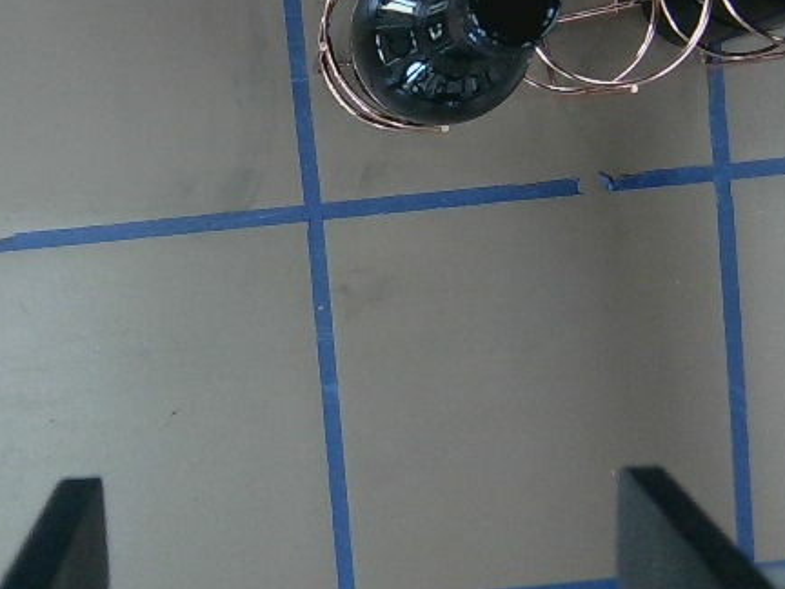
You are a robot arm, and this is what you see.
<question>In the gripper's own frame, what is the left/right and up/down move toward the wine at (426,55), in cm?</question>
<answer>right by 3.5, up by 9.1</answer>
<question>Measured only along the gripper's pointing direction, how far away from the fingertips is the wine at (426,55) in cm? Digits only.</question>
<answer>14.7</answer>
